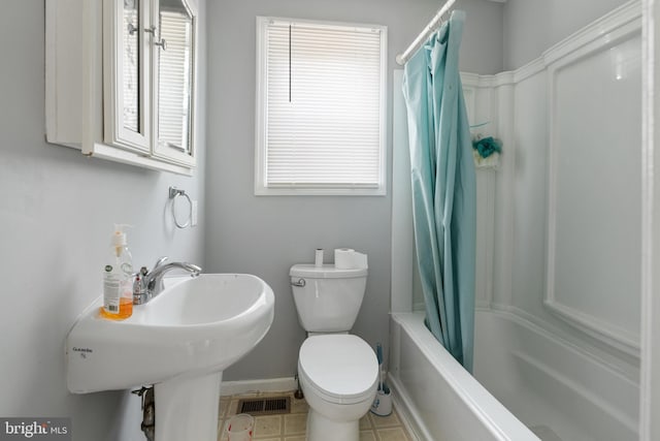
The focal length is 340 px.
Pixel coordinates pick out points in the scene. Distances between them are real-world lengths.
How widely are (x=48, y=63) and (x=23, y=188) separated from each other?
0.26m

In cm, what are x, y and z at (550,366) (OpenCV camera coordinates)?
(109, 72, 166)

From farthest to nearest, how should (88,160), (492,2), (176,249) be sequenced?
1. (492,2)
2. (176,249)
3. (88,160)

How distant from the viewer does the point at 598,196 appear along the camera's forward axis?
147 centimetres

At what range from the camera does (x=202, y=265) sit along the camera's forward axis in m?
1.89

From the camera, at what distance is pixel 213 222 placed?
75.8 inches

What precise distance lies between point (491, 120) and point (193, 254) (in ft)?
6.16

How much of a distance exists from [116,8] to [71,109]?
0.24 meters

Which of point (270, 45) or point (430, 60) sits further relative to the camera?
point (270, 45)

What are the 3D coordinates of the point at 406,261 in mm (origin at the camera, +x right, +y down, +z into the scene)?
(460, 247, 2008)

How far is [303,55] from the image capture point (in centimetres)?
197

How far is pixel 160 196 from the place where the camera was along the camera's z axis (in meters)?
1.28

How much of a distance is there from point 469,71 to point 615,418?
1885 mm

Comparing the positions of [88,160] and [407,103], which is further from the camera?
[407,103]

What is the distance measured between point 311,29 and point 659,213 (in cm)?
189

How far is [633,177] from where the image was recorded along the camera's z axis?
1321 mm

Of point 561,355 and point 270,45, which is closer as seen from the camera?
point 561,355

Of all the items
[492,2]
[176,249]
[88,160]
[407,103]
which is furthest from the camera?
[492,2]

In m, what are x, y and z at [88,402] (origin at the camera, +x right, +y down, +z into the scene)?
(-0.61, 0.46, 0.85)

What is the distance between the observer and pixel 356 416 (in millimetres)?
1309

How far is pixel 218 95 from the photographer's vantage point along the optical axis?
1908 mm

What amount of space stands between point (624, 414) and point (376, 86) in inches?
76.0

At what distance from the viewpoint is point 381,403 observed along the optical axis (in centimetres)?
179
